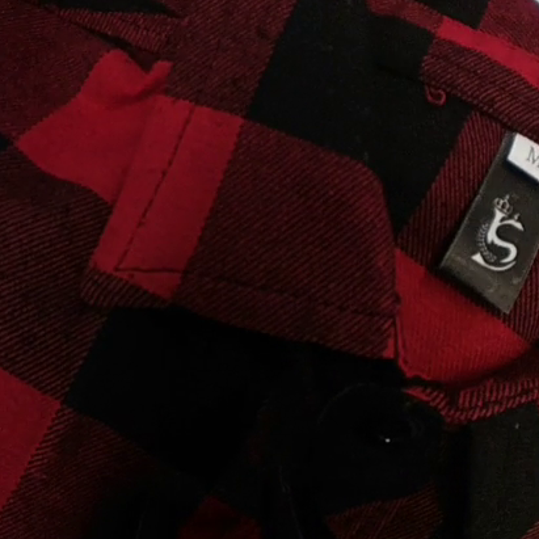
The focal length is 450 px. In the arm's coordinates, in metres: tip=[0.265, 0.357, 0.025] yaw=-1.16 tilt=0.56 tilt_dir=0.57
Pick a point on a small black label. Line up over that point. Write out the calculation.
Small black label: at (493, 252)
Where the gripper would land: (211, 511)
Offset right in the picture ≈ 0.056 m
Offset up in the picture ≈ 0.054 m
Picture right, in the arm's axes = (cos(yaw), sin(yaw)) = (cos(-1.16), sin(-1.16)) = (0.399, -0.917)
Picture up, in the arm's axes = (-sin(yaw), cos(yaw)) = (0.917, 0.399)
Move = offset right × picture right + offset up × picture up = 0.056 × (0.399, -0.917) + 0.054 × (0.917, 0.399) = (0.072, -0.030) m
Target = tip + move = (0.265, 0.357) + (0.072, -0.030) = (0.337, 0.327) m
Length of the move = √(0.072² + (-0.030)²) = 0.078 m
Lined up already (within 0.02 m)? 0.078 ≥ 0.02, so no
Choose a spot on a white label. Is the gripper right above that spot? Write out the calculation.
White label: at (527, 155)
Where the gripper would land: (211, 511)
Offset right in the picture ≈ 0.068 m
Offset up in the picture ≈ 0.074 m
Picture right, in the arm's axes = (cos(yaw), sin(yaw)) = (cos(-1.16), sin(-1.16)) = (0.399, -0.917)
Picture up, in the arm's axes = (-sin(yaw), cos(yaw)) = (0.917, 0.399)
Move = offset right × picture right + offset up × picture up = 0.068 × (0.399, -0.917) + 0.074 × (0.917, 0.399) = (0.095, -0.033) m
Target = tip + move = (0.265, 0.357) + (0.095, -0.033) = (0.360, 0.324) m
Length of the move = √(0.095² + (-0.033)²) = 0.101 m
Lined up (within 0.02 m)? 0.101 ≥ 0.02, so no
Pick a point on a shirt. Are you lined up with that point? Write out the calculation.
Shirt: at (137, 344)
Where the gripper would land: (211, 511)
Offset right in the picture ≈ -0.012 m
Offset up in the picture ≈ 0.039 m
Picture right, in the arm's axes = (cos(yaw), sin(yaw)) = (cos(-1.16), sin(-1.16)) = (0.399, -0.917)
Picture up, in the arm's axes = (-sin(yaw), cos(yaw)) = (0.917, 0.399)
Move = offset right × picture right + offset up × picture up = -0.012 × (0.399, -0.917) + 0.039 × (0.917, 0.399) = (0.031, 0.027) m
Target = tip + move = (0.265, 0.357) + (0.031, 0.027) = (0.296, 0.384) m
Length of the move = √(0.031² + 0.027²) = 0.041 m
Lined up (within 0.02 m)? 0.041 ≥ 0.02, so no
